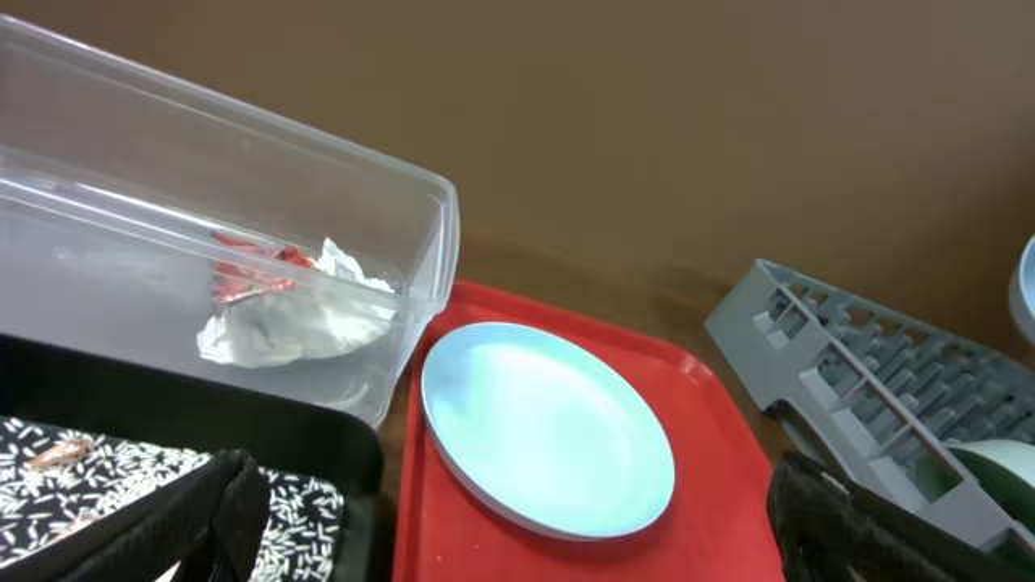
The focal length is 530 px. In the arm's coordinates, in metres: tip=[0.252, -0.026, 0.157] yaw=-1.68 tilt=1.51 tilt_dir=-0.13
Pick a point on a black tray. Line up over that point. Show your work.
Black tray: at (70, 388)
Spot straight below the gripper: below the picture
Gap right in the picture ~ -0.154 m
Gap up in the picture ~ 0.115 m
Picture right, in the arm's axes = (cos(yaw), sin(yaw)) = (cos(-1.68), sin(-1.68)) = (-0.109, -0.994)
Picture up, in the arm's axes = (-sin(yaw), cos(yaw)) = (0.994, -0.109)
Move = gap right * picture right + gap up * picture up = -0.154 * (-0.109, -0.994) + 0.115 * (0.994, -0.109) = (0.131, 0.141) m
Target = tip + move = (0.252, -0.026) + (0.131, 0.141) = (0.383, 0.115) m
Length of the move = sqrt(0.131**2 + 0.141**2) = 0.192 m
Already lined up (within 0.02 m)? 0.192 >= 0.02, so no
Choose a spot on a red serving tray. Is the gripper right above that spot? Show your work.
Red serving tray: at (709, 542)
Spot straight below the gripper: below the picture
Gap right in the picture ~ 0.209 m
Gap up in the picture ~ 0.151 m
Picture right, in the arm's axes = (cos(yaw), sin(yaw)) = (cos(-1.68), sin(-1.68)) = (-0.109, -0.994)
Picture up, in the arm's axes = (-sin(yaw), cos(yaw)) = (0.994, -0.109)
Move = gap right * picture right + gap up * picture up = 0.209 * (-0.109, -0.994) + 0.151 * (0.994, -0.109) = (0.127, -0.224) m
Target = tip + move = (0.252, -0.026) + (0.127, -0.224) = (0.379, -0.250) m
Length of the move = sqrt(0.127**2 + (-0.224)**2) = 0.257 m
Lined up (within 0.02 m)? 0.257 >= 0.02, so no
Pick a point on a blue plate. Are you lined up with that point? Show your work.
Blue plate: at (547, 435)
Spot straight below the gripper: below the picture
Gap right in the picture ~ 0.094 m
Gap up in the picture ~ 0.200 m
Picture right, in the arm's axes = (cos(yaw), sin(yaw)) = (cos(-1.68), sin(-1.68)) = (-0.109, -0.994)
Picture up, in the arm's axes = (-sin(yaw), cos(yaw)) = (0.994, -0.109)
Move = gap right * picture right + gap up * picture up = 0.094 * (-0.109, -0.994) + 0.200 * (0.994, -0.109) = (0.189, -0.115) m
Target = tip + move = (0.252, -0.026) + (0.189, -0.115) = (0.441, -0.141) m
Length of the move = sqrt(0.189**2 + (-0.115)**2) = 0.221 m
Lined up (within 0.02 m)? 0.221 >= 0.02, so no
